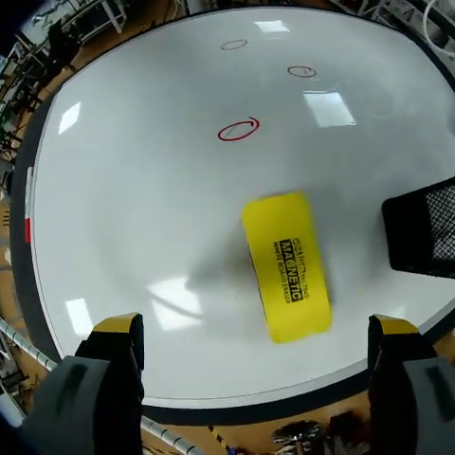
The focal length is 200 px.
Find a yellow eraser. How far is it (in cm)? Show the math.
Location: (277, 222)
Edge pixels: (256, 274), (319, 260)
Size in the image = √((319 − 256)² + (274 − 260)²) = 65 px
Real size ≈ 4.7 cm
Depth = focal length × real size / size in the image = 200 × 4.7 / 65 = 14.5 cm
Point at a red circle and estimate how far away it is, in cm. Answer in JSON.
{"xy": [254, 122], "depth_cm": 17.3}
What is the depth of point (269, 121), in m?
0.174
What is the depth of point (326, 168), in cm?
17.2
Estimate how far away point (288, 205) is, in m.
0.143
